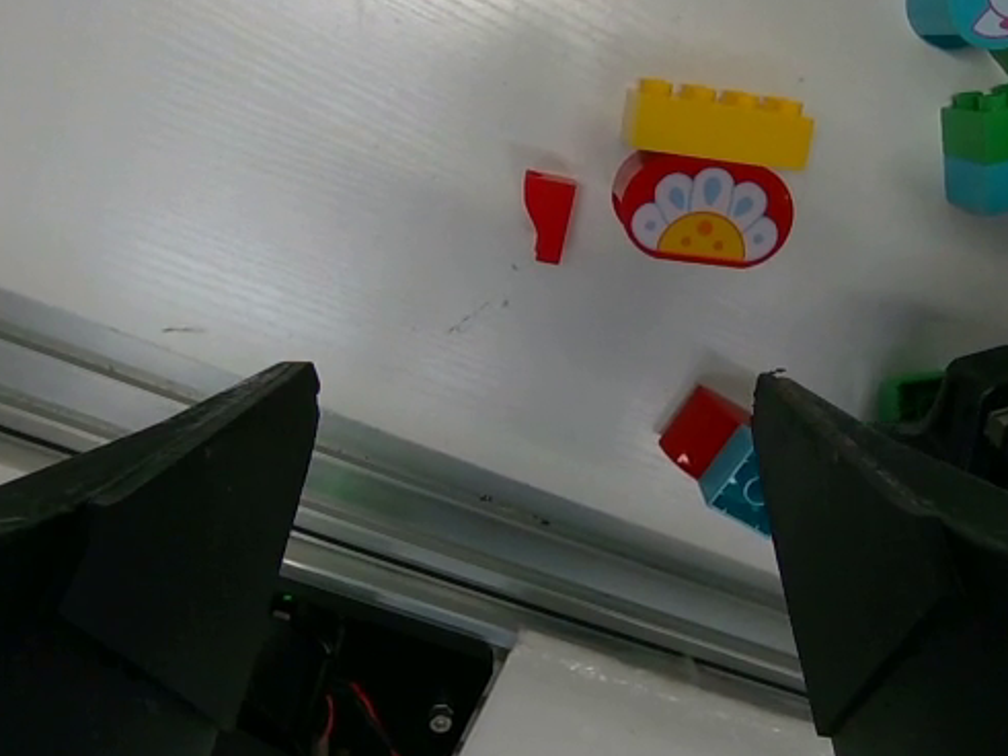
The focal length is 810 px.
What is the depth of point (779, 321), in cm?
33.9
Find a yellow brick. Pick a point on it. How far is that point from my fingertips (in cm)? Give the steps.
Where the fingertips would meet: at (529, 387), depth: about 14.9 cm
Yellow brick: at (733, 126), depth: about 28.3 cm
Forward = object depth - fingertip depth = 28.3 - 14.9 = 13.4 cm
Right of the fingertips: about 6.6 cm
Down from the fingertips: about -7.7 cm
Straight-line distance = sqrt(forward^2 + right^2 + down^2) = sqrt(13.4^2 + 6.6^2 + (-7.7)^2) = 16.8 cm
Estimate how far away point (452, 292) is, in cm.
32.8
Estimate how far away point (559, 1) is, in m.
0.30
